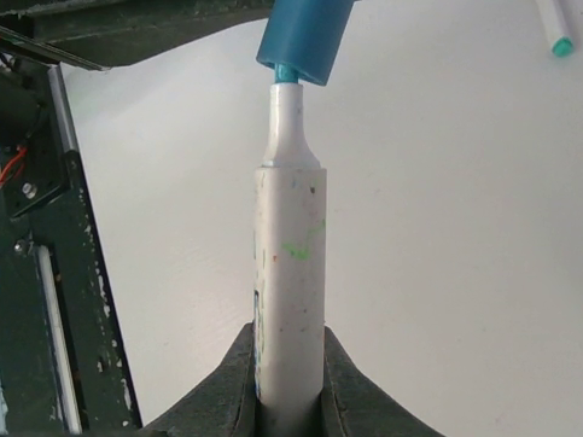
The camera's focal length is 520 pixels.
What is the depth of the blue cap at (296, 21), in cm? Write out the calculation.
True size ≈ 1.2 cm
Edge pixels: (272, 13), (341, 36)
Size in the image = √((341 - 272)² + (36 - 13)²) = 73 px
Distance = focal length × true size / size in the image = 520 × 1.2 / 73 = 8.5 cm
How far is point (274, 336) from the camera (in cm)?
8.8
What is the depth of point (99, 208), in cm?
46.7
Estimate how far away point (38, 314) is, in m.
0.45
